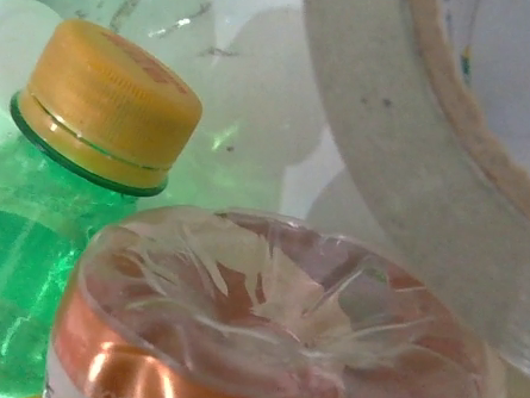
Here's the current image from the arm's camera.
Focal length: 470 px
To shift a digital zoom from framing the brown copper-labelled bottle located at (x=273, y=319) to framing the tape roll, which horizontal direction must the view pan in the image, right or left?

Right

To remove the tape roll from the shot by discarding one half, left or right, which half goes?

Right

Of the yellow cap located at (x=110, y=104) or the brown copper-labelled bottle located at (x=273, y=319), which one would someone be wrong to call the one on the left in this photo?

The brown copper-labelled bottle

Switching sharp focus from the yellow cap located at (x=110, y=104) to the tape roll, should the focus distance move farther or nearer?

Nearer

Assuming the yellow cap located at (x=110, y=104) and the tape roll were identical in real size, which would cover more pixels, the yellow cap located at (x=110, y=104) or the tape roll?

The tape roll

